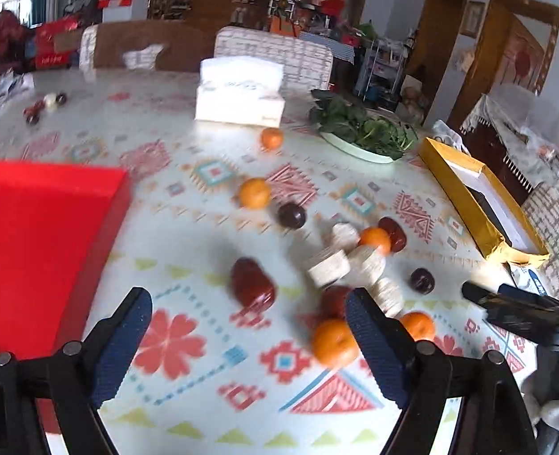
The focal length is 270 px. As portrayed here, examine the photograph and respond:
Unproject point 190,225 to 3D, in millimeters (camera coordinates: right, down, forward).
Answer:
(-83, -1, 246)

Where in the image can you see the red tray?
(6, 235)

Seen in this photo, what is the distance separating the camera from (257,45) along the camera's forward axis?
757 millimetres

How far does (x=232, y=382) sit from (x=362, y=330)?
0.112m

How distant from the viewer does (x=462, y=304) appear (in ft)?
0.846

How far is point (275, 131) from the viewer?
36.8 cm

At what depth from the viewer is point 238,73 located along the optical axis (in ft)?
1.264

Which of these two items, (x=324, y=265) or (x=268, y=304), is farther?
(x=324, y=265)

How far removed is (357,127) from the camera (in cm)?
43.0

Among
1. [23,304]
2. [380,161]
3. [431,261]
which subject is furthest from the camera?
[380,161]

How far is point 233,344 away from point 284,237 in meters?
0.119

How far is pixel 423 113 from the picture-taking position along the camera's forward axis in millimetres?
2807

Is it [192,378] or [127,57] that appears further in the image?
[127,57]

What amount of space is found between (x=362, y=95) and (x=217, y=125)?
3.774 meters

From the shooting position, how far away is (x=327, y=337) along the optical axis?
0.172 metres

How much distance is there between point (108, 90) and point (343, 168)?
1.616 feet

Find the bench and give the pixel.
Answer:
(179,396)

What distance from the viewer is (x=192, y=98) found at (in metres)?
0.470

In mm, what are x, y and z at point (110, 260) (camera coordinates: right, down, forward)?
(-140, 29, 196)
